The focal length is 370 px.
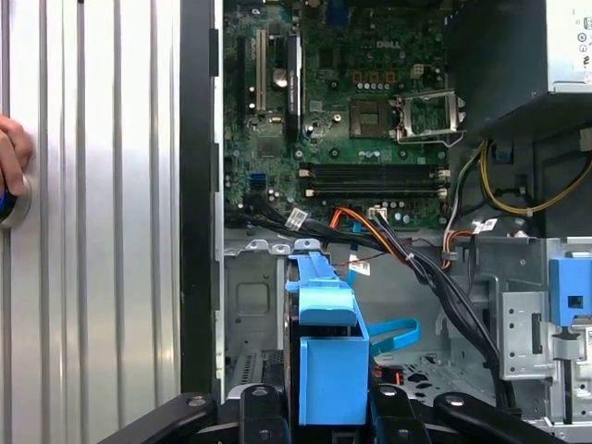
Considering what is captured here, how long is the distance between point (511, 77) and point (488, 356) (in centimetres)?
22.8

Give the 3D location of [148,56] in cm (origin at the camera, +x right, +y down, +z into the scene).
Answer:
(-16.2, -19.0, 40.7)

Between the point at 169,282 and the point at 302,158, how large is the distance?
0.198 meters

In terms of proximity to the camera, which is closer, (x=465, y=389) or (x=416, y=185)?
(x=465, y=389)

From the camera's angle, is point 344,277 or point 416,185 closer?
point 344,277

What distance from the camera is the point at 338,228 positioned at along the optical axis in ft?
1.202

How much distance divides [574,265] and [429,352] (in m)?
0.205

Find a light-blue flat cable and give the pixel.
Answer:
(397, 329)

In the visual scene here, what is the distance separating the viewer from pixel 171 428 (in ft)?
0.305

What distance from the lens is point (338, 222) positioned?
14.60 inches

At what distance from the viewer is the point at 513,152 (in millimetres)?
415

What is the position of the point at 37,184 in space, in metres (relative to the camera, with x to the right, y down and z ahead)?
(-0.280, -0.046, 0.397)

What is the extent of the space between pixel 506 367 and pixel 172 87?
1.344 ft

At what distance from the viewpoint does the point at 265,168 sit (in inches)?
15.35

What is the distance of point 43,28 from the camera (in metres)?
0.403

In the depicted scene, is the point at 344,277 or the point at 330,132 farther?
the point at 330,132

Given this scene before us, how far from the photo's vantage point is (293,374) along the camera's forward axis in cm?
11.0

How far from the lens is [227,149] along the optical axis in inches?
15.25
